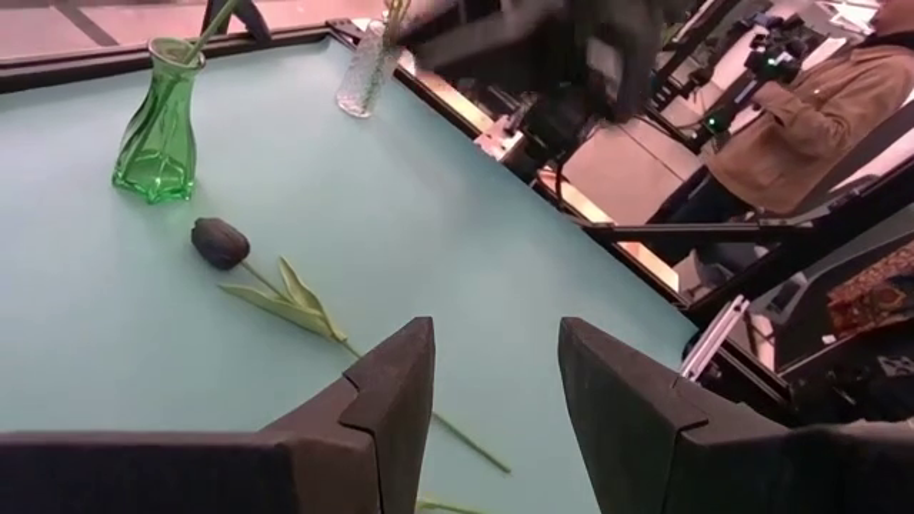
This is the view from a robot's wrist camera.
To slip past the stem at (x=246, y=264) without contact, should the gripper travel along the right or left part of the frame?
Answer:
right
Would the test x < width / 2 evaluate to true for the black flower at (x=220, y=243)?
Answer:
yes
The black flower at (x=220, y=243) sits toward which compass direction, east or west, if this photo was taken with the camera level and looking south?
Answer:
east
